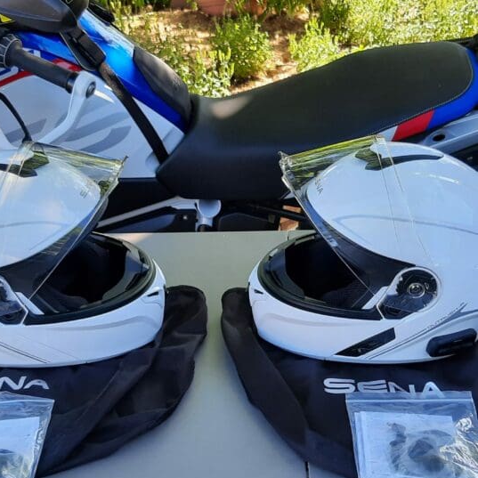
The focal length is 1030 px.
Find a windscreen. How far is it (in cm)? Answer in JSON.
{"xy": [363, 219], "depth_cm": 113.7}
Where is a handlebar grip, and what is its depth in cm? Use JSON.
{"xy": [33, 63], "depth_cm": 130.0}
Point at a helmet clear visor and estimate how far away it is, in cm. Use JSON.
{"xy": [35, 222], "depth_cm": 115.2}
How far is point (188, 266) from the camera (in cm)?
143.2
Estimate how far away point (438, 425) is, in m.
1.116
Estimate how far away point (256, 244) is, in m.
1.466
